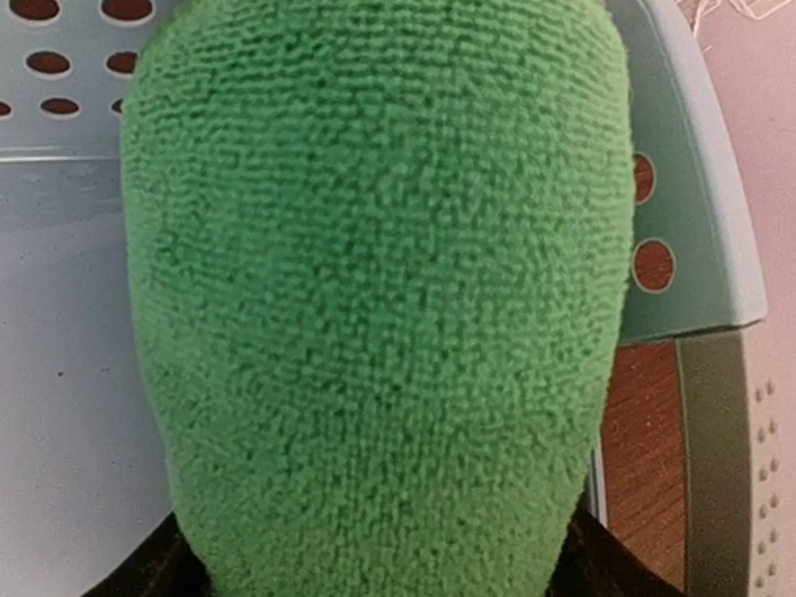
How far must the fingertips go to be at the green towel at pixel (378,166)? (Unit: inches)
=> approx 2.9 inches
